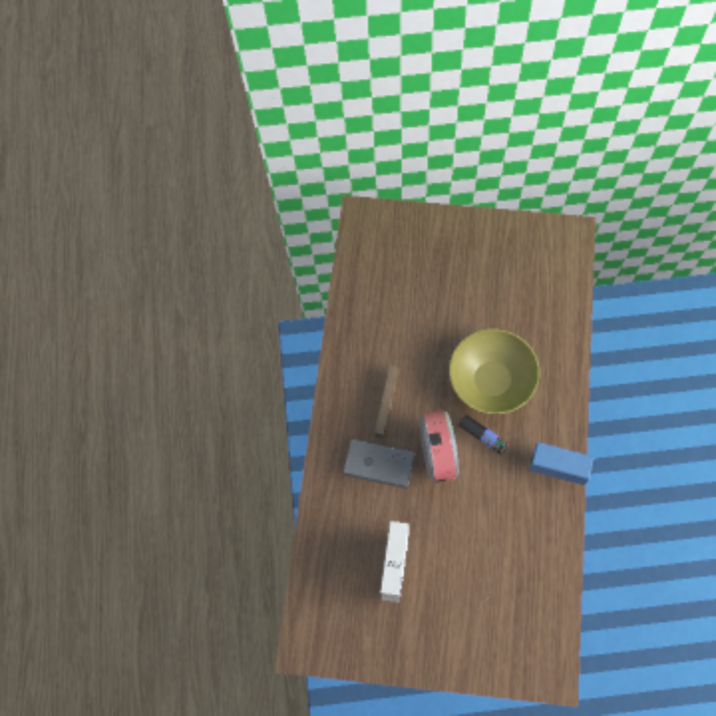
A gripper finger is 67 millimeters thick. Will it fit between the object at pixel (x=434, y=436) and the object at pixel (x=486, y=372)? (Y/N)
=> N.
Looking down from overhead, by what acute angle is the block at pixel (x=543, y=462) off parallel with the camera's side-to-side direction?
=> 16 deg.
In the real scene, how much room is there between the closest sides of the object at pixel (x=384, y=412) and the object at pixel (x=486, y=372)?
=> 66 millimeters.
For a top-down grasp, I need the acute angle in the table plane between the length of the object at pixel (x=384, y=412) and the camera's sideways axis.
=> 77 deg.
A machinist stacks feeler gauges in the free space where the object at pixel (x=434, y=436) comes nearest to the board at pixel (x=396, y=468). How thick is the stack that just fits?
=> 11 millimeters.
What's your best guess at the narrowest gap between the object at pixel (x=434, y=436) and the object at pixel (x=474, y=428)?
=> 17 millimeters.
